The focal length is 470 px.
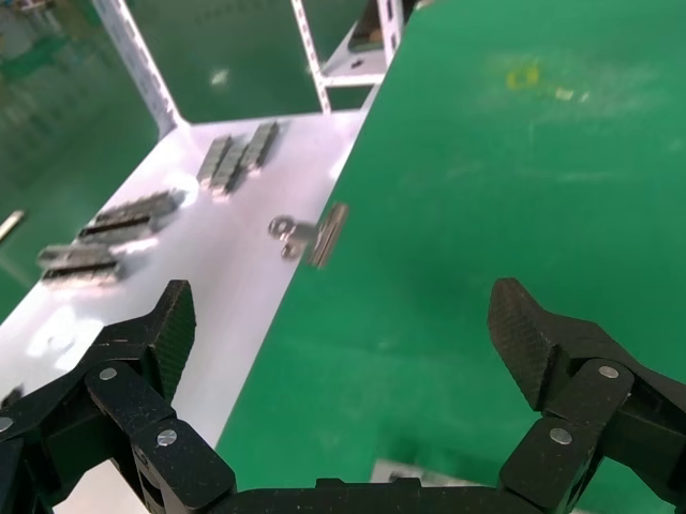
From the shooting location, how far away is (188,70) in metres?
2.846

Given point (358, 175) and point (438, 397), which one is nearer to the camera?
point (438, 397)

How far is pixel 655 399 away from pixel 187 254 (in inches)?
22.85

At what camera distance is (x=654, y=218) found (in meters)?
0.347

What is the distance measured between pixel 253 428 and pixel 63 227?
2130 mm

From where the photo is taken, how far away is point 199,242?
62.3 cm

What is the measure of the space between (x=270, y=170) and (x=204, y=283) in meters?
0.222

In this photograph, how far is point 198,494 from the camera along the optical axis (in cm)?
7.3

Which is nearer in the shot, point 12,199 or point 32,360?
point 32,360

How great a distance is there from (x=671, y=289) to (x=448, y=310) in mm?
136

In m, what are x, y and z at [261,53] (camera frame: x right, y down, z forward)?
(-0.491, -1.211, 2.743)

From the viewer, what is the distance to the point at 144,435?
0.277 ft

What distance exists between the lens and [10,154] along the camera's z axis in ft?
8.820

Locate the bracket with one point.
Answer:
(409, 472)

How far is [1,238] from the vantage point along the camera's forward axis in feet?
6.783

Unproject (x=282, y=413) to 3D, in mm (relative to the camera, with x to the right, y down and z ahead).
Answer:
(-40, 103, 302)

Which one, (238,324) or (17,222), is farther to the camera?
(17,222)

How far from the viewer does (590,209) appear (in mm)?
366
